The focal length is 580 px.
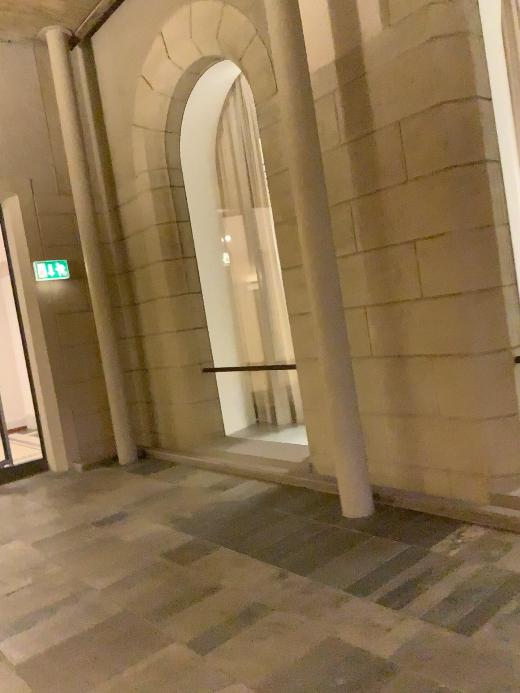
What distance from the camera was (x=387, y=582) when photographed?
114 inches

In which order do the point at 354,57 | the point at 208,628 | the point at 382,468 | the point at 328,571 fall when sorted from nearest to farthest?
1. the point at 208,628
2. the point at 328,571
3. the point at 354,57
4. the point at 382,468

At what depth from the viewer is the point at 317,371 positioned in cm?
462

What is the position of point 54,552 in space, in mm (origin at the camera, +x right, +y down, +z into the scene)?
(-1424, 1486, 4020)

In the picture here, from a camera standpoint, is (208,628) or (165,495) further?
(165,495)

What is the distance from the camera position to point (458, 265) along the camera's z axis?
365 cm

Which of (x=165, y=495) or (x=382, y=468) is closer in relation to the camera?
(x=382, y=468)

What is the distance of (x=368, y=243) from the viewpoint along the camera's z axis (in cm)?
413

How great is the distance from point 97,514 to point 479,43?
4329mm

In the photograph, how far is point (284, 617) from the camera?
2.72m

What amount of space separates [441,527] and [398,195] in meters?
2.15

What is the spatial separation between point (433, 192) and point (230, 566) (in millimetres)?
2611

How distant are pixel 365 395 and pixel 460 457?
2.77 ft

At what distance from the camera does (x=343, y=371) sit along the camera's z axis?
3.72 m

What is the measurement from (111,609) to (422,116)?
11.3 feet

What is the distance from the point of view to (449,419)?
3.85 metres

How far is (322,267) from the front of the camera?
3.74 m

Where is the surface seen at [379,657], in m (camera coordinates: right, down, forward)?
(0.48, 1.28, 2.32)

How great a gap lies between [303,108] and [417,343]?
1.73 metres

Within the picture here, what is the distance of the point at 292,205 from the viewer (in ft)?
14.8

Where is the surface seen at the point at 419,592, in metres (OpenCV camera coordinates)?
(0.76, 1.20, 2.73)

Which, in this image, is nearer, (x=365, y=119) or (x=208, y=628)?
(x=208, y=628)

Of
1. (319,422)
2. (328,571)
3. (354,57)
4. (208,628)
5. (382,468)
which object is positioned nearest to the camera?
(208,628)
